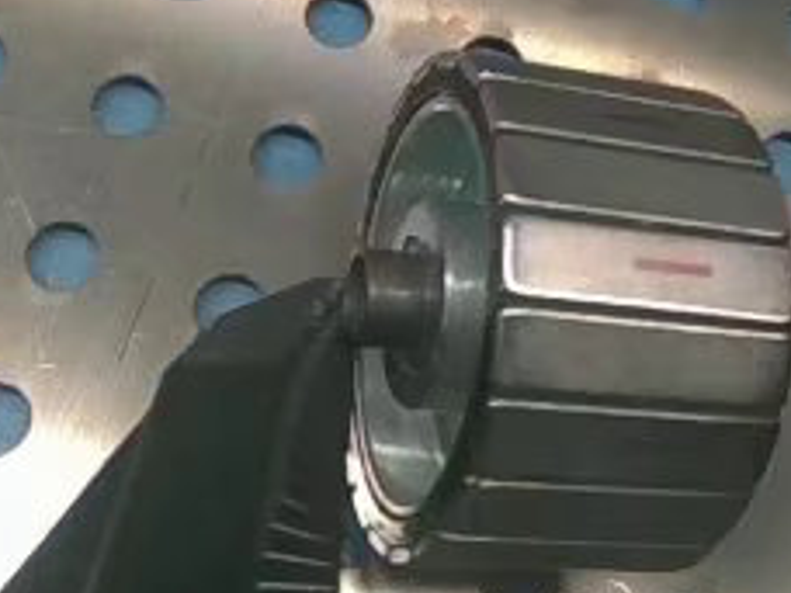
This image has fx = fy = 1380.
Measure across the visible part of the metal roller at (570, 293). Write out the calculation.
True size ≈ 4.4 cm
Endpoints: (570, 71), (570, 566)
Size in pixels = 566 − 71 = 495 px
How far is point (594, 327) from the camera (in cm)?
10.6
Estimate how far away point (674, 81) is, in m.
0.161
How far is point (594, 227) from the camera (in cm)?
10.9
